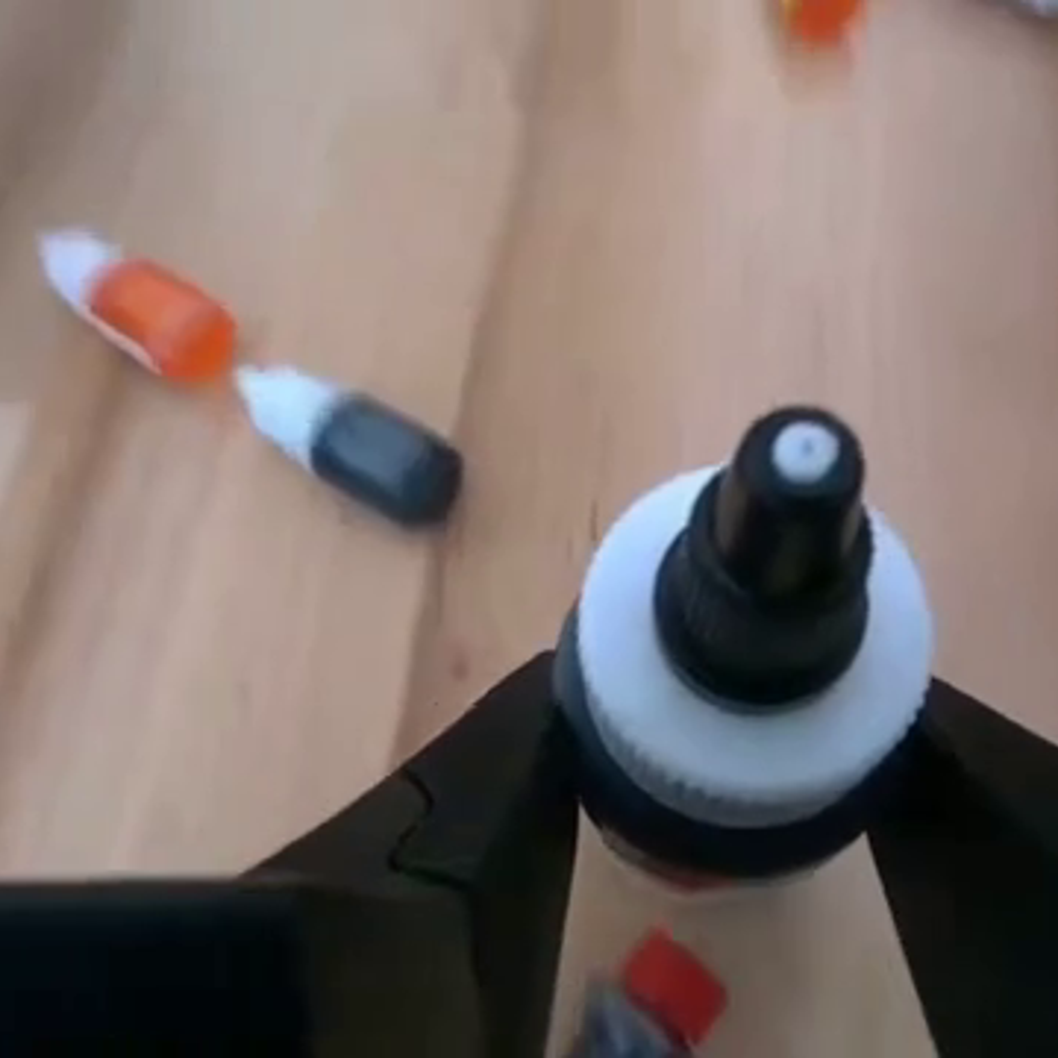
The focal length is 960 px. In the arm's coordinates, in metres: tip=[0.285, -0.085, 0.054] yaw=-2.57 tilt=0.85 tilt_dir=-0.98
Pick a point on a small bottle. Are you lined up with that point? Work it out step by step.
Small bottle: at (139, 304)
Spot straight below the gripper: (721, 702)
Error right in the picture ≈ -0.110 m
Error up in the picture ≈ 0.095 m
Picture right, in the arm's axes = (cos(yaw), sin(yaw)) = (cos(-2.57), sin(-2.57)) = (-0.841, -0.541)
Picture up, in the arm's axes = (-sin(yaw), cos(yaw)) = (0.541, -0.841)
Move = error right · picture right + error up · picture up = -0.110 · (-0.841, -0.541) + 0.095 · (0.541, -0.841) = (0.144, -0.020) m
New position = tip + move = (0.285, -0.085) + (0.144, -0.020) = (0.429, -0.105) m
Length of the move = √(0.144² + (-0.020)²) = 0.145 m
Lined up (within 0.02 m)? 0.145 ≥ 0.02, so no
